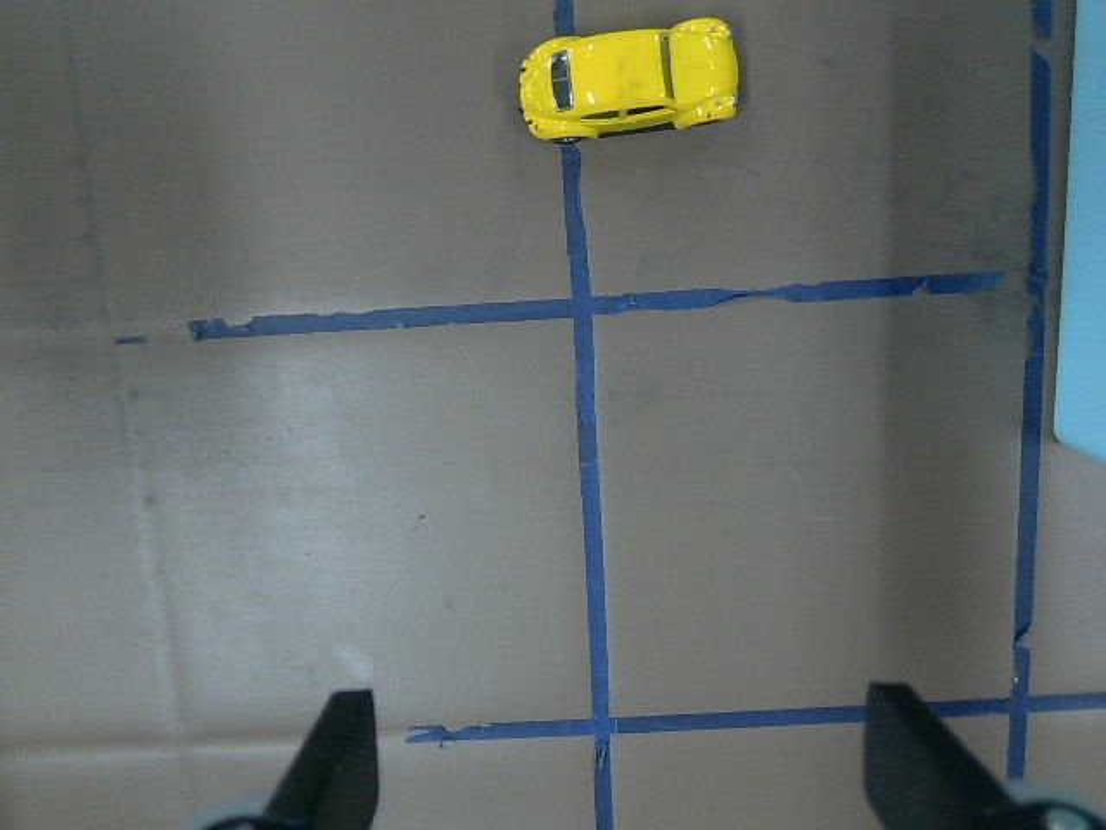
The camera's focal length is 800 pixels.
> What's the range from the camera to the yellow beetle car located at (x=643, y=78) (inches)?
14.5
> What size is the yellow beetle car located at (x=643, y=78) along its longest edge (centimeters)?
10.3
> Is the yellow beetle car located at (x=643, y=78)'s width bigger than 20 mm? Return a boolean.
True
